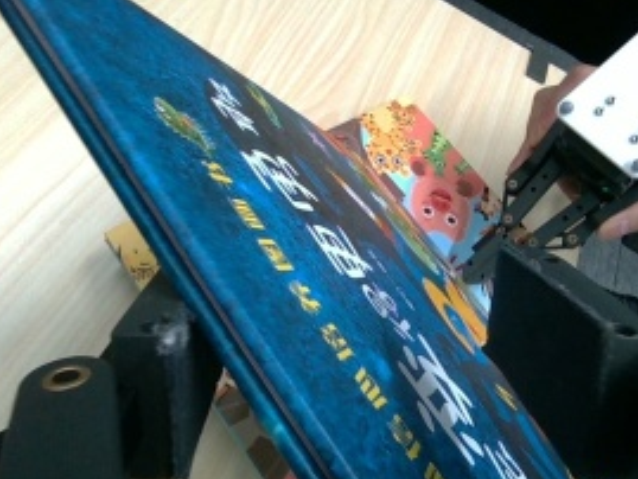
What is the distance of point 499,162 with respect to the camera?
454 millimetres

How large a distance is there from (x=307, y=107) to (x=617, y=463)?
38.0 cm

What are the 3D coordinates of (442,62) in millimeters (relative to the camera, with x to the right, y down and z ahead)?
(118, -170, 495)

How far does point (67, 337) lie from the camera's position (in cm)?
29.1

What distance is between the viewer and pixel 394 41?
492 millimetres

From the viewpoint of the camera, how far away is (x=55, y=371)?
63mm

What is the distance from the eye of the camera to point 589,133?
0.845 feet

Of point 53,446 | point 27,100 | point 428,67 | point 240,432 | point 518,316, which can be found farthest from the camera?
point 428,67

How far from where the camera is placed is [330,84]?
443 millimetres

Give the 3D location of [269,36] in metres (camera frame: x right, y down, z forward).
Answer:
(-0.044, -0.177, 0.448)

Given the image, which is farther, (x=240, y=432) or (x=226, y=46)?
(x=226, y=46)

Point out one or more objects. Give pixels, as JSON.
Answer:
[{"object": "cover", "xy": [311, 254]}]

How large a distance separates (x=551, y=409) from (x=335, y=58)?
42.2 cm

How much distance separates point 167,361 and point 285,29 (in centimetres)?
44.1

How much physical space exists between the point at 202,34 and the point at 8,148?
18.1cm

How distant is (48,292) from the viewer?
29.9 centimetres

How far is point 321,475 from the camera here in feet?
0.206

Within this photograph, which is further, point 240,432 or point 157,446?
point 240,432
